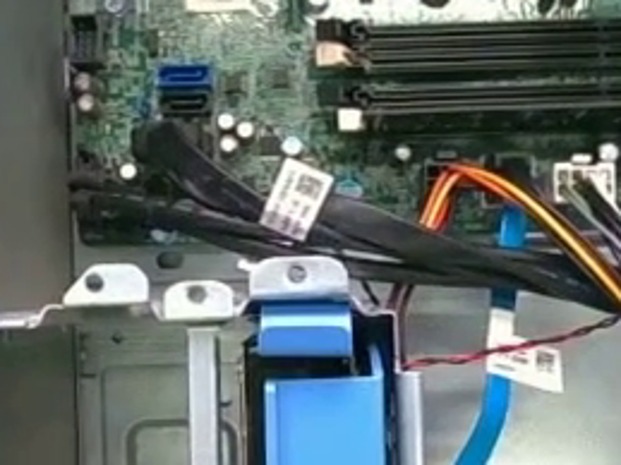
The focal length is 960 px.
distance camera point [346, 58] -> Somewhere near 11.8 inches.
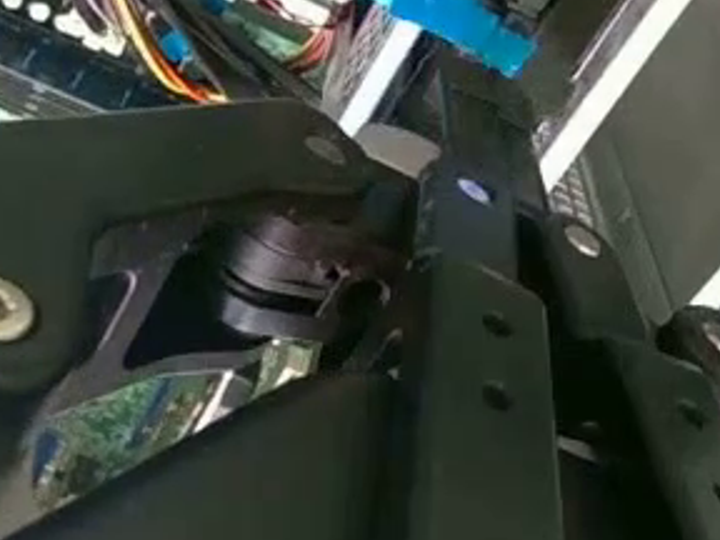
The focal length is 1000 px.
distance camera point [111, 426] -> Somewhere near 17.9 inches.
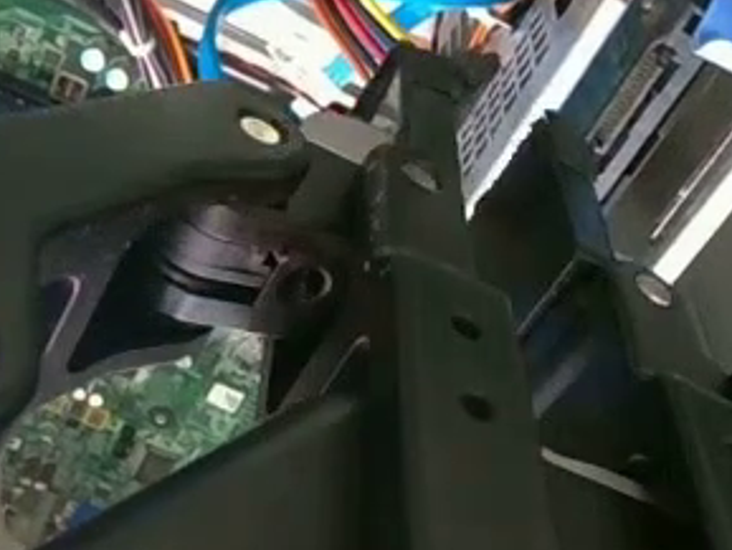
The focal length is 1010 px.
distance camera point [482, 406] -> Somewhere near 3.3 inches.
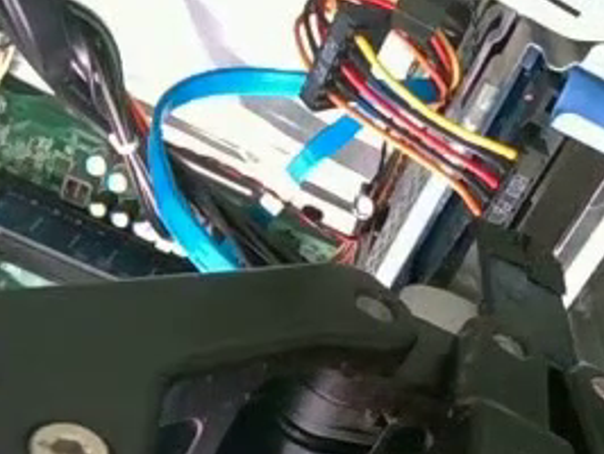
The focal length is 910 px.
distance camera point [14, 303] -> Somewhere near 3.4 inches.
